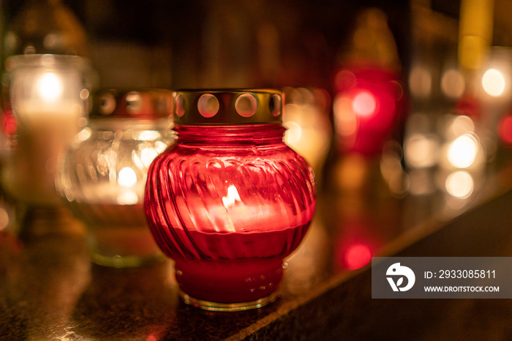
1. Wider than 4 centimeters? I mean the red glass candle jar.
A) No B) Yes
B
2. Check the length of the gold metal lid at (227, 106).
A) 3.0 centimeters B) 1.5 centimeters C) 6.1 centimeters D) 0.7 centimeters
C
3. What's the depth to the red glass candle jar?
A) 39.8 centimeters B) 8.5 centimeters C) 86.0 centimeters D) 18.4 centimeters
A
